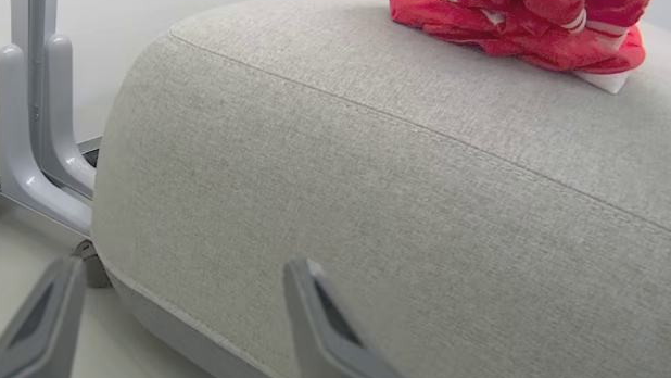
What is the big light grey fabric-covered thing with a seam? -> It looks like a padded seat.
Camera distance of the spot at pixel (613, 316)? -> It's about 30.6 cm away.
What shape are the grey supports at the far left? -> They are roughly L-shaped with a curved bend.
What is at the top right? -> Bunched-up red cloth
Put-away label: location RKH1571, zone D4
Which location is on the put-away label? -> The location is RKH1571.
